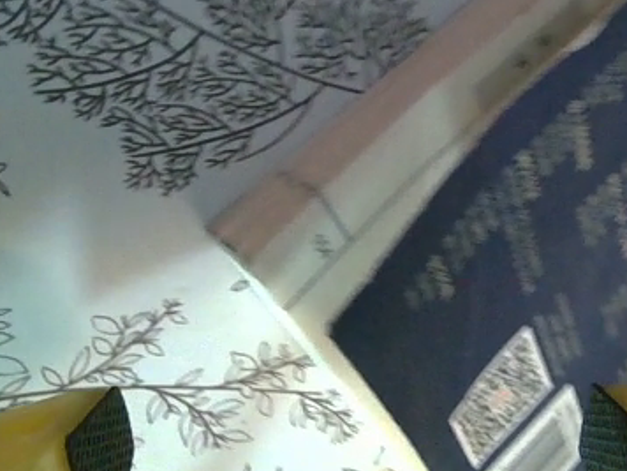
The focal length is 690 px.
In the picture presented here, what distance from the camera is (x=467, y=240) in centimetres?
10.9

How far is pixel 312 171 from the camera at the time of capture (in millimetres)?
113

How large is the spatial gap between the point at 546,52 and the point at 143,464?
10.2 cm

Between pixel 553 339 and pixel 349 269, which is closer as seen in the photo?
pixel 349 269

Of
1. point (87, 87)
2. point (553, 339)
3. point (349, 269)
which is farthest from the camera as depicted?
point (553, 339)

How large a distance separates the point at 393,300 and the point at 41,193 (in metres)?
0.053

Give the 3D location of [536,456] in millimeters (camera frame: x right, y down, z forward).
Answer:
(52, 51, 162)

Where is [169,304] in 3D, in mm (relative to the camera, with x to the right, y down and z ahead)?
(-23, 11, 115)

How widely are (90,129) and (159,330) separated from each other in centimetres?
3.6

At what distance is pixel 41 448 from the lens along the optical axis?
77 mm

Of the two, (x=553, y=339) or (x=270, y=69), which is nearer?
(x=270, y=69)

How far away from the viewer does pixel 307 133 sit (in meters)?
0.117

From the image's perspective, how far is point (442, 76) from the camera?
114 millimetres

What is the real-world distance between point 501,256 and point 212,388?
0.183ft

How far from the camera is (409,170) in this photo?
0.383ft

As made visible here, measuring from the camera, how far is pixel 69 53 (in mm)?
94

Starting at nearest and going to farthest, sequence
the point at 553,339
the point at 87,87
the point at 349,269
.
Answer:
the point at 87,87 → the point at 349,269 → the point at 553,339

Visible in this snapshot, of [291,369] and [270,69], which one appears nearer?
[270,69]

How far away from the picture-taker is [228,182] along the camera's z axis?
11.3 cm

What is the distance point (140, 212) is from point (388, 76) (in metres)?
0.049

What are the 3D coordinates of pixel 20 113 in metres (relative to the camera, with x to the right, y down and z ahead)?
(-0.040, -0.017, 0.094)

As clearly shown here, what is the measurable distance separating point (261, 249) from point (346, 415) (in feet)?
0.177

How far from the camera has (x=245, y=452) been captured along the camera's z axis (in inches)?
5.30
